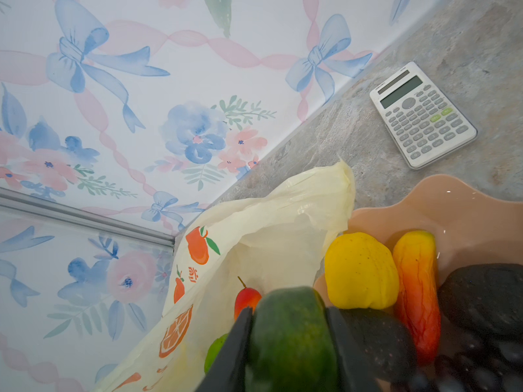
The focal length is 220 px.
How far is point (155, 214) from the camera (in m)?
0.673
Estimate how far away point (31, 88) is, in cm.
38.3
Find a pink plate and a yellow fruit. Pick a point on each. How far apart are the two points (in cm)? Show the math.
Pink plate: at (483, 220), depth: about 20.7 cm
Yellow fruit: at (361, 271), depth: about 20.3 cm
Gap in the image plane: about 12.5 cm
Depth gap = 20.7 - 20.3 = 0.4 cm
Straight-line distance = sqrt(gap in the image plane^2 + depth gap^2) = sqrt(12.5^2 + 0.4^2) = 12.5 cm
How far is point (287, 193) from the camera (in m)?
0.197
